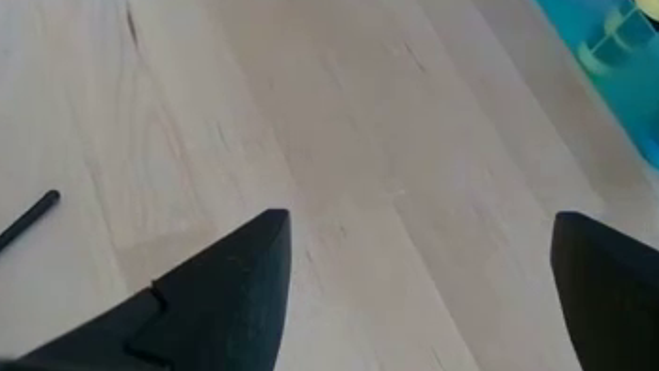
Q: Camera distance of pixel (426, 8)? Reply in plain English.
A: Roughly 417mm.
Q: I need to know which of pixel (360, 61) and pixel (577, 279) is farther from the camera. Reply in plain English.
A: Pixel (360, 61) sits farther back.
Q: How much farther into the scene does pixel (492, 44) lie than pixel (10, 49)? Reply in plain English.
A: 108mm behind.
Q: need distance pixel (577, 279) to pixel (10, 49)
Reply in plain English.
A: They're about 306mm apart.
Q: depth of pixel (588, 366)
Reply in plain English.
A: Looks like 93mm.
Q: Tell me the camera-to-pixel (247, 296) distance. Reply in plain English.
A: Around 81mm.
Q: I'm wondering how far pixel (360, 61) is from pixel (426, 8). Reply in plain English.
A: Around 78mm.
